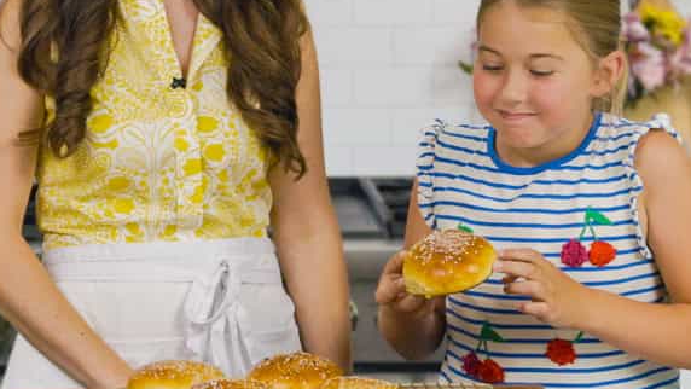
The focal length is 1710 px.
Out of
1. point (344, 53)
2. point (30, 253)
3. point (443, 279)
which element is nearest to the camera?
point (443, 279)

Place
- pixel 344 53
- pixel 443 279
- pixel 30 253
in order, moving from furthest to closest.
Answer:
pixel 344 53
pixel 30 253
pixel 443 279

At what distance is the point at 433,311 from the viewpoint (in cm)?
230

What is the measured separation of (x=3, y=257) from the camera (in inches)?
94.4

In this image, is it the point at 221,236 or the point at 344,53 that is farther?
the point at 344,53

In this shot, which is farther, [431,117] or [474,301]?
[431,117]

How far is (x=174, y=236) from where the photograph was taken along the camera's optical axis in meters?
2.56

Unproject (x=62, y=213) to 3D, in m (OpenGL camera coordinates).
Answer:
(-0.42, -0.03, -2.54)

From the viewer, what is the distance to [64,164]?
2501mm

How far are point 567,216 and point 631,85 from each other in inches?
64.7

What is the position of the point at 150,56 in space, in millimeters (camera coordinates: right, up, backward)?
(-289, 205, -2519)

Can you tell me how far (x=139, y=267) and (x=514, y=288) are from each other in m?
0.71

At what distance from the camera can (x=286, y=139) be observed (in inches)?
99.8

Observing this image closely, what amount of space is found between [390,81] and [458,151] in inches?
64.3

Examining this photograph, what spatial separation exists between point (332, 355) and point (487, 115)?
0.58 meters

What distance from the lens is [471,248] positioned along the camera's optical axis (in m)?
2.02

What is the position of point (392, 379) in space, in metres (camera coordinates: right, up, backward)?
(0.09, -0.37, -3.40)

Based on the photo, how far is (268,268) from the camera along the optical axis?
2593 mm

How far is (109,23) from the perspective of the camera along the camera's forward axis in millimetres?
2475

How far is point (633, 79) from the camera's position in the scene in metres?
3.87

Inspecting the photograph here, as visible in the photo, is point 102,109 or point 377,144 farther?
point 377,144

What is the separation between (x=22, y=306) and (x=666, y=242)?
0.89m

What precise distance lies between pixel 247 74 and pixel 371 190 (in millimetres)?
1296
